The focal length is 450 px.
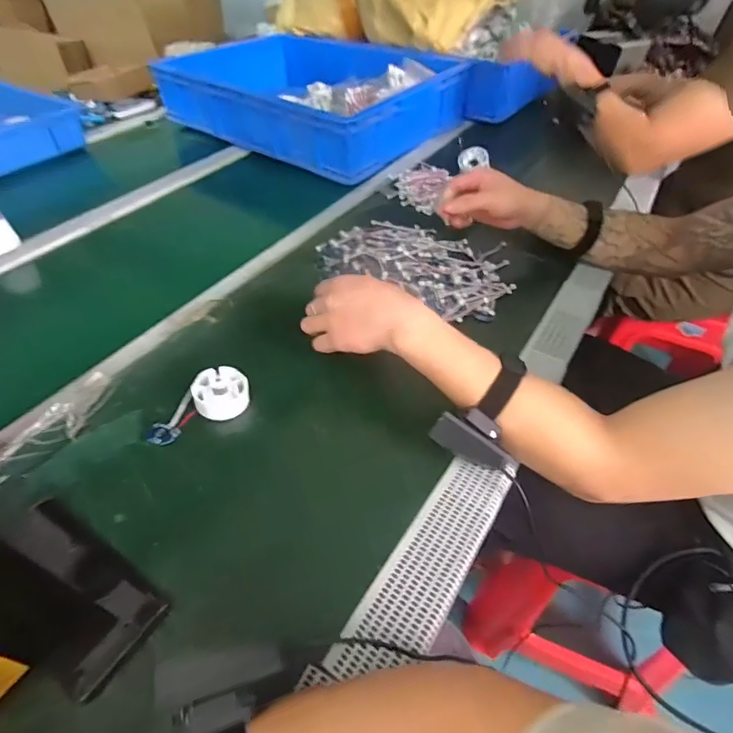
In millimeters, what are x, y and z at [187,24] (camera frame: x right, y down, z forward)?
(-768, -1466, 1935)

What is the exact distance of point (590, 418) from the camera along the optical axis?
1.304ft

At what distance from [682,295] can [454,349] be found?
2.496 ft

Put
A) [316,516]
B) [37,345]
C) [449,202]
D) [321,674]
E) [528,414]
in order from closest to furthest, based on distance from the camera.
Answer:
[321,674]
[528,414]
[316,516]
[449,202]
[37,345]

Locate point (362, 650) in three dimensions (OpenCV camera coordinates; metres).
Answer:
(-0.003, 0.203, 0.323)

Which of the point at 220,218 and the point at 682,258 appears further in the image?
the point at 220,218

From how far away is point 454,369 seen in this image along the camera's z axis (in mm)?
419

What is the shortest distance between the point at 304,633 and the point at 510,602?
52.6cm

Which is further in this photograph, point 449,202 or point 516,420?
point 449,202

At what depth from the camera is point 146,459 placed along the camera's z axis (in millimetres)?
432

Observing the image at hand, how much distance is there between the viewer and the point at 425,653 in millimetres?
324

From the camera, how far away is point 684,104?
68.7 centimetres

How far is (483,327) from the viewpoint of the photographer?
1.886 ft

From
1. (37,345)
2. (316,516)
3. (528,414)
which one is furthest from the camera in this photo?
(37,345)

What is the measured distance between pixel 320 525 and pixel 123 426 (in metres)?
0.245

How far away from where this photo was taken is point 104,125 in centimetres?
108.0

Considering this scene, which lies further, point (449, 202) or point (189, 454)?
point (449, 202)

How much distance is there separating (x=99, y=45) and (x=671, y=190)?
2538 mm

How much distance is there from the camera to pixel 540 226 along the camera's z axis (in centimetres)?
62.6

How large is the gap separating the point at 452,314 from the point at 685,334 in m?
0.741

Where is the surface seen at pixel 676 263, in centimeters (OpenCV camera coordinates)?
(42.5, -14.1, 62.0)

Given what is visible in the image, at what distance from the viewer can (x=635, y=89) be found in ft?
3.197

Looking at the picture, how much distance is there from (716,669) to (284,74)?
143.6cm
